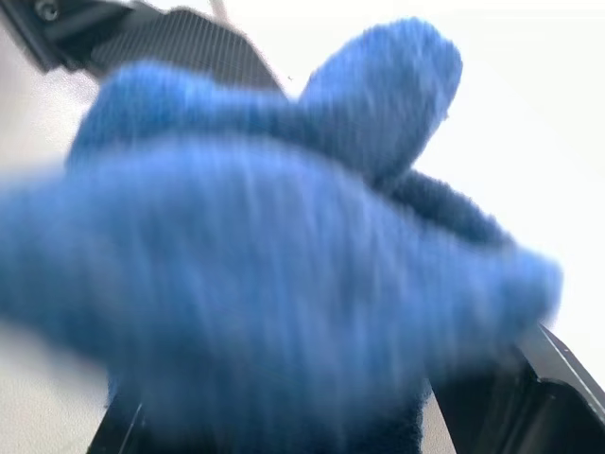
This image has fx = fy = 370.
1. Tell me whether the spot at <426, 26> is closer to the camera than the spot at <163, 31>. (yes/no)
Yes.
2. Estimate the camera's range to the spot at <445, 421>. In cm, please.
From the viewpoint of this photo, the spot at <445, 421> is 7.7 cm away.
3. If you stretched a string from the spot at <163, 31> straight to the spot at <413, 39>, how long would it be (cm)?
The straight-line distance between the spot at <163, 31> and the spot at <413, 39> is 5.9 cm.
